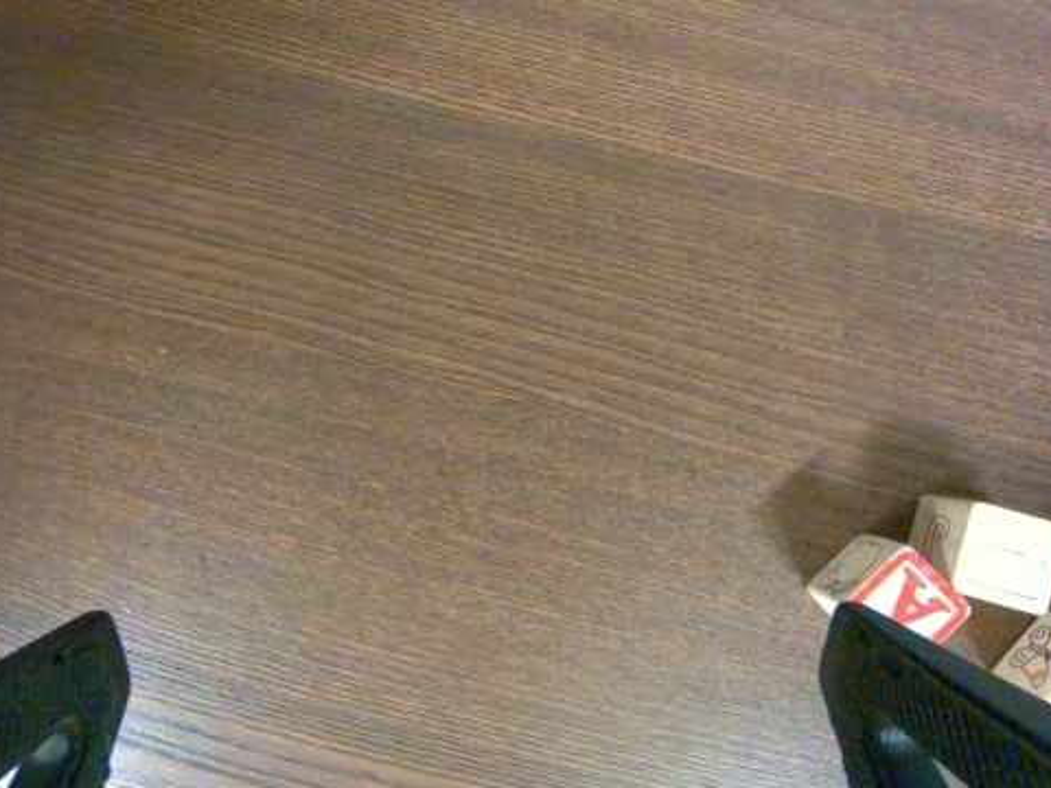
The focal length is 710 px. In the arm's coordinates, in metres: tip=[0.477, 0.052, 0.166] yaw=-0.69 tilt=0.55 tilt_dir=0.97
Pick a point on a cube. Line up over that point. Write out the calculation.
Cube: at (879, 576)
Spot straight below the gripper: (501, 531)
Gap right in the picture ≈ 0.123 m
Gap up in the picture ≈ -0.010 m
Picture right, in the arm's axes = (cos(yaw), sin(yaw)) = (cos(-0.69), sin(-0.69)) = (0.771, -0.637)
Picture up, in the arm's axes = (-sin(yaw), cos(yaw)) = (0.637, 0.771)
Move = gap right × picture right + gap up × picture up = 0.123 × (0.771, -0.637) + (-0.010) × (0.637, 0.771) = (0.088, -0.086) m
Target = tip + move = (0.477, 0.052) + (0.088, -0.086) = (0.565, -0.034) m
Distance to move = √(0.088² + (-0.086)²) = 0.123 m
Already lined up (within 0.02 m)? 0.123 ≥ 0.02, so no
